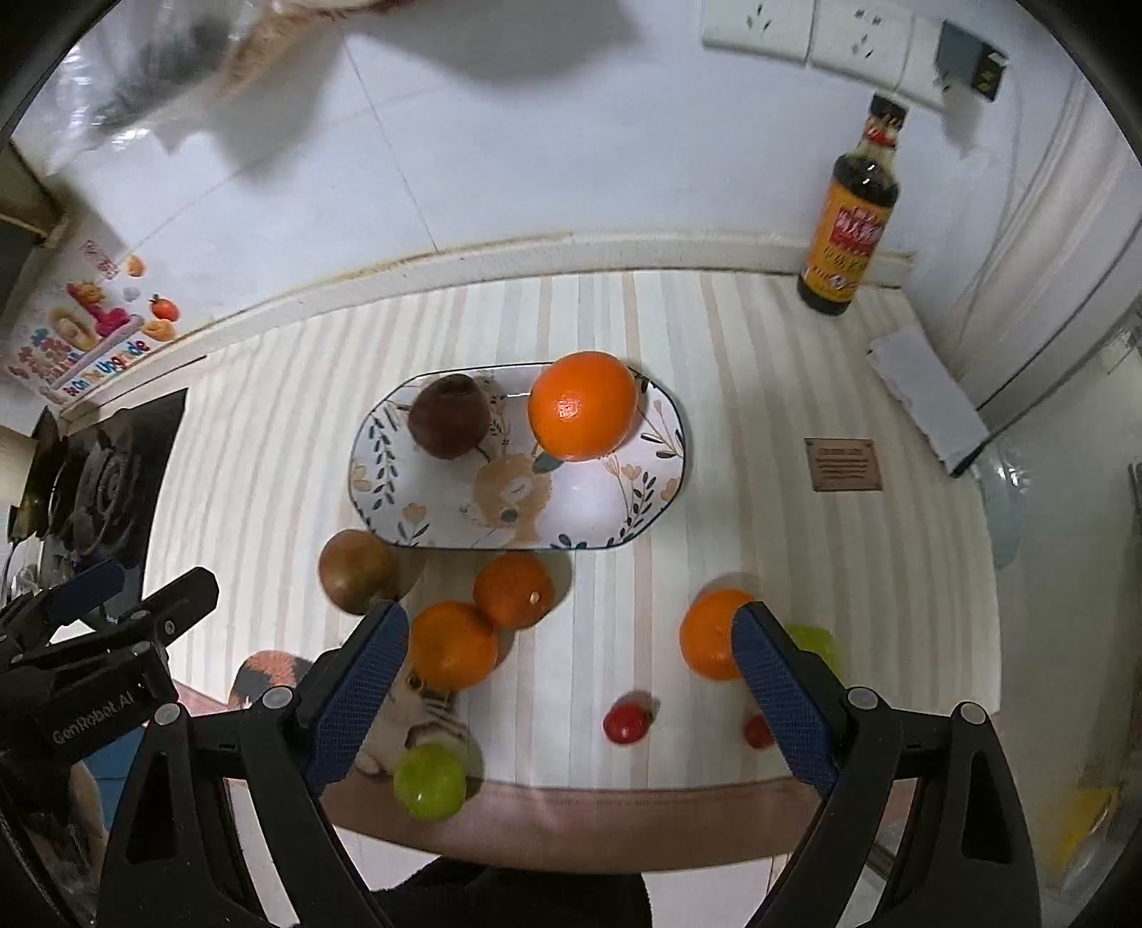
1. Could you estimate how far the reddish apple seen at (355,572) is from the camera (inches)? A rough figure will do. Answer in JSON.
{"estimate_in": 11}
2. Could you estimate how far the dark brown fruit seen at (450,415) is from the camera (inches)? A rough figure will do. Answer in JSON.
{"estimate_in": 12}
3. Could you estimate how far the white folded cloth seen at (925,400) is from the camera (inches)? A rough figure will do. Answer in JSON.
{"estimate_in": 13}
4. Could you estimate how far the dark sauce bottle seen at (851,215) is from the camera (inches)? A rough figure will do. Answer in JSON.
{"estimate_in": 10}
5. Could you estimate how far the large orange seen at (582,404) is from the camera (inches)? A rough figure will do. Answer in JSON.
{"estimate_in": 11}
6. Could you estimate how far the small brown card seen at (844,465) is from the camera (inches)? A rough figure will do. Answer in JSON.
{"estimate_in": 13}
